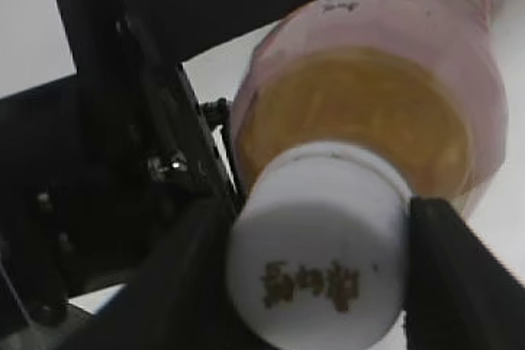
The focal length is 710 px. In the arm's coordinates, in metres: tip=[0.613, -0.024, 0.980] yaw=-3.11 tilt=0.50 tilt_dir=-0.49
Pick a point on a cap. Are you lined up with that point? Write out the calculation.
Cap: at (318, 267)
Spot straight below the gripper: (321, 248)
Offset right in the picture ≈ 0.006 m
Offset up in the picture ≈ 0.003 m
Picture right, in the arm's axes = (cos(yaw), sin(yaw)) = (cos(-3.11), sin(-3.11)) = (-1.000, -0.032)
Picture up, in the arm's axes = (-sin(yaw), cos(yaw)) = (0.032, -1.000)
Move = offset right × picture right + offset up × picture up = 0.006 × (-1.000, -0.032) + 0.003 × (0.032, -1.000) = (-0.006, -0.003) m
Goal = tip + move = (0.613, -0.024) + (-0.006, -0.003) = (0.607, -0.027) m
Distance to move = √((-0.006)² + (-0.003)²) = 0.007 m
Lined up (within 0.02 m)? 0.007 < 0.02, so yes
